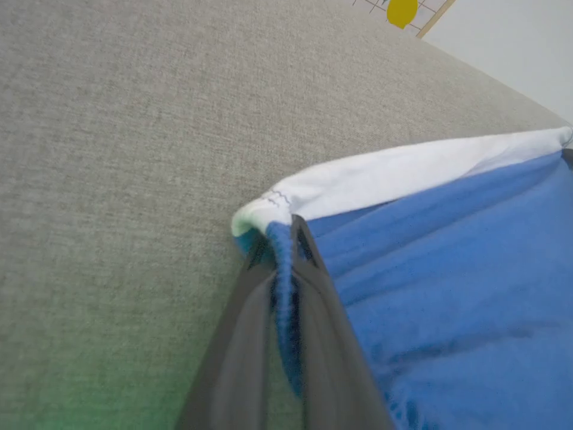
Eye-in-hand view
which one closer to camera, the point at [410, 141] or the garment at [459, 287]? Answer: garment at [459, 287]
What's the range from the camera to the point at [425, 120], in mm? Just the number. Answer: 191
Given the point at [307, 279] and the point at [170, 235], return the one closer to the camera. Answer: point at [307, 279]
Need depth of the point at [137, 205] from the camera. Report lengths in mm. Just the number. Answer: 98
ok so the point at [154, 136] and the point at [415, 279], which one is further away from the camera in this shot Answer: point at [415, 279]
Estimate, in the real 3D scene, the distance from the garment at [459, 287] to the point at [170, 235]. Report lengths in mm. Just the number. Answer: 132
